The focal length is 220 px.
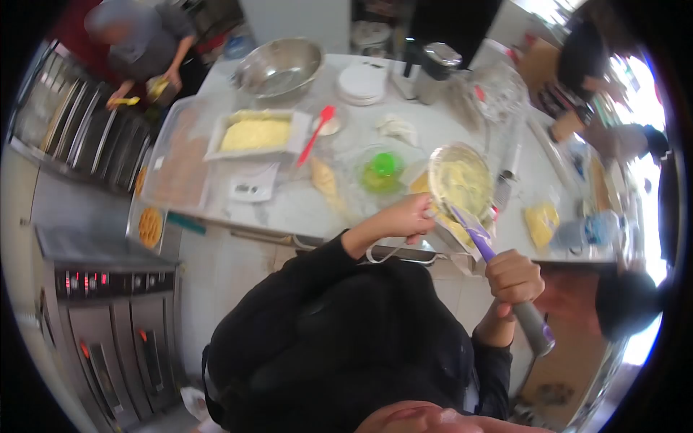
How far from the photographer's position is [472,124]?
1.816 ft

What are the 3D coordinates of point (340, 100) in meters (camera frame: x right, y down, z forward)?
(0.006, -0.310, 0.570)

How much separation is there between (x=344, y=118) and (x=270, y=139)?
204 millimetres

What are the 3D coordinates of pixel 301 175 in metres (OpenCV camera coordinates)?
(-0.087, -0.084, 0.524)

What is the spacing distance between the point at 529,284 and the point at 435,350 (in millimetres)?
133

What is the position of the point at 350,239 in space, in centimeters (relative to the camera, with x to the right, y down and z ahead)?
(1.7, 4.3, 32.2)

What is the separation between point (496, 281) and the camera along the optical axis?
0.611 ft

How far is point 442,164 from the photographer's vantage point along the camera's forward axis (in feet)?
1.309

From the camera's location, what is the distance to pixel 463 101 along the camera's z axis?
0.519 metres

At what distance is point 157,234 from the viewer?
2.709ft

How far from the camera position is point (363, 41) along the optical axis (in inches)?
53.24

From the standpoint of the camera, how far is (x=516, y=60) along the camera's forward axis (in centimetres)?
167.6

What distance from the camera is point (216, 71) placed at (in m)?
0.609

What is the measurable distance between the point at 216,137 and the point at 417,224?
48.2cm

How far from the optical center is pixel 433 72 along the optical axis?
45.2 centimetres

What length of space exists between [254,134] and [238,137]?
0.137 feet
